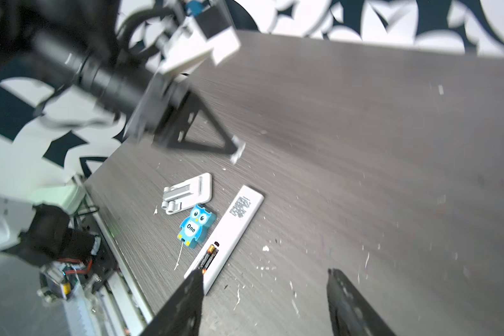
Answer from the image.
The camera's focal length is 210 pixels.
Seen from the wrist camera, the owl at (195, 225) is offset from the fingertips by 5 inches left.
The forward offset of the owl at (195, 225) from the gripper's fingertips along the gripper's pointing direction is 10 inches.
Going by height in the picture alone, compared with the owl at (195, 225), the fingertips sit lower.
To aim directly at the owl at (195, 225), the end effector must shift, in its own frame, down.
